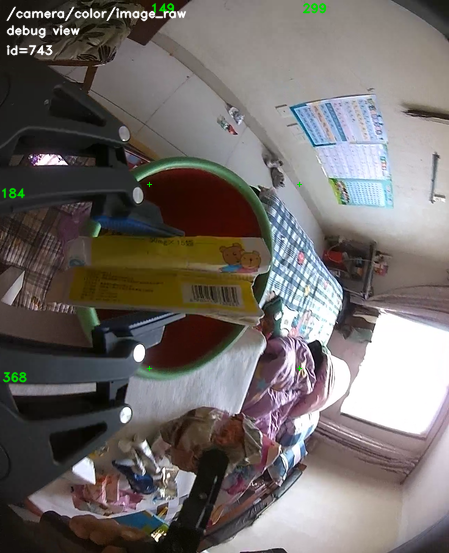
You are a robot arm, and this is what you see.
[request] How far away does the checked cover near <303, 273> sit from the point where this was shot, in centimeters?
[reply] 124.8 cm.
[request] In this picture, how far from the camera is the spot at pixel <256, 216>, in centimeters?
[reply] 26.0 cm.
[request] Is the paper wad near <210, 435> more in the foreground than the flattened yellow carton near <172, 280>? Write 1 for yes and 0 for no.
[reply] 0
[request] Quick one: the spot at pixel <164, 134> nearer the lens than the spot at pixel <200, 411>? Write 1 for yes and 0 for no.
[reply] 0
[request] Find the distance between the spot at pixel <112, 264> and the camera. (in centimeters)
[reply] 9.3 cm.
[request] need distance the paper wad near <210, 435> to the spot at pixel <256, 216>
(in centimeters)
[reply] 34.2 cm.
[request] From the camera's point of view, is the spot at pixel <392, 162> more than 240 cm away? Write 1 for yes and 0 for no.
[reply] 0
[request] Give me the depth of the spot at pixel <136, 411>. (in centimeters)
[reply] 23.1 cm.
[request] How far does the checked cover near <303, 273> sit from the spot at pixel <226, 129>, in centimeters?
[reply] 108.3 cm.
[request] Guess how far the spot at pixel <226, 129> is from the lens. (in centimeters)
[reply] 119.8 cm.
